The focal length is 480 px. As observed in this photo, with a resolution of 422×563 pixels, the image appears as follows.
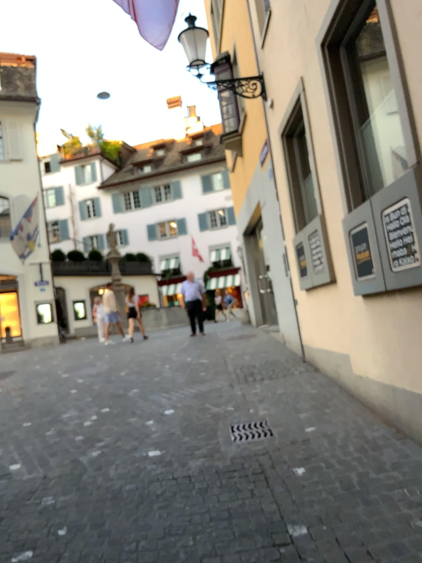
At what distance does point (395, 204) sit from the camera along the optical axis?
125 inches

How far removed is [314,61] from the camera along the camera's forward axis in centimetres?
446

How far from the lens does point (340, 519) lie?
2678 millimetres

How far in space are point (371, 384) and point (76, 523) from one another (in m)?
2.66

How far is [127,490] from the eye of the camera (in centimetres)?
326

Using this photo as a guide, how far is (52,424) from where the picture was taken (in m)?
4.86

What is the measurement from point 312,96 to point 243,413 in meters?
3.24

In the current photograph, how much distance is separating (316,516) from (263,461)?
87 cm

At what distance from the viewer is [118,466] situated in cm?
369

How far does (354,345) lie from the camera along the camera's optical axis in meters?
4.59

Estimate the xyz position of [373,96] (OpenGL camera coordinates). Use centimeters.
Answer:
(142, 155, -412)

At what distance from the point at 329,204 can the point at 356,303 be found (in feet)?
3.34

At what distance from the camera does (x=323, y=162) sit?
466 centimetres

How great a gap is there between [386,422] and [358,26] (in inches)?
131

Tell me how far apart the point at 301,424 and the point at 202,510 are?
162 centimetres

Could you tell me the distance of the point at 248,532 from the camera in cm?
265

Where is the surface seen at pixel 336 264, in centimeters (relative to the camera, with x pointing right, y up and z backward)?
(126, 11, -474)

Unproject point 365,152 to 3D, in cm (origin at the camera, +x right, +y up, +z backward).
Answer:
(135, 107, -413)
